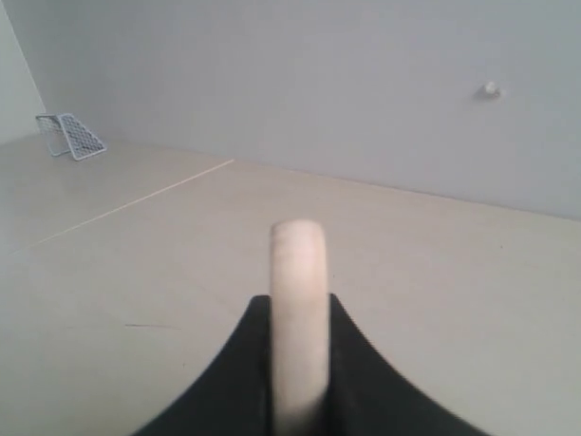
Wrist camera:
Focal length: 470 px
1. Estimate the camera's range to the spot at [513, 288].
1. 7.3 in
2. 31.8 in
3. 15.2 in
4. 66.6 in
3
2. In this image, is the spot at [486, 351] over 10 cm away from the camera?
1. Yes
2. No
1
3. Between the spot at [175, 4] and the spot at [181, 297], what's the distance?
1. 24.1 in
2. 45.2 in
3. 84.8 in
1
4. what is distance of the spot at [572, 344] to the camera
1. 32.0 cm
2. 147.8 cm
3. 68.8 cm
1
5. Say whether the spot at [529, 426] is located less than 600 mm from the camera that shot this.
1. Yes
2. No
1
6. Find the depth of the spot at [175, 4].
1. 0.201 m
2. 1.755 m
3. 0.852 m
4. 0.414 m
3
